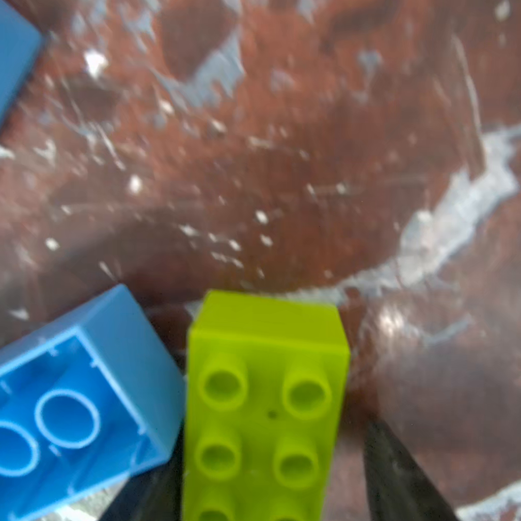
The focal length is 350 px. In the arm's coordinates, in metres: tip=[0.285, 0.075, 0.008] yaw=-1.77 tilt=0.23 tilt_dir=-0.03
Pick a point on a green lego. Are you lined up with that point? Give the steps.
Green lego: at (270, 353)
Going straight down, the gripper lands at: (275, 435)
Gap right in the picture ≈ 0.000 m
Gap up in the picture ≈ 0.034 m
Picture right, in the arm's axes = (cos(yaw), sin(yaw)) = (cos(-1.77), sin(-1.77)) = (-0.198, -0.980)
Picture up, in the arm's axes = (-sin(yaw), cos(yaw)) = (0.980, -0.198)
Move = gap right × picture right + gap up × picture up = 0.000 × (-0.198, -0.980) + 0.034 × (0.980, -0.198) = (0.033, -0.007) m
New position = tip + move = (0.285, 0.075) + (0.033, -0.007) = (0.318, 0.068) m
Length of the move = √(0.033² + (-0.007)²) = 0.034 m
Lined up (within 0.02 m)? 0.034 ≥ 0.02, so no
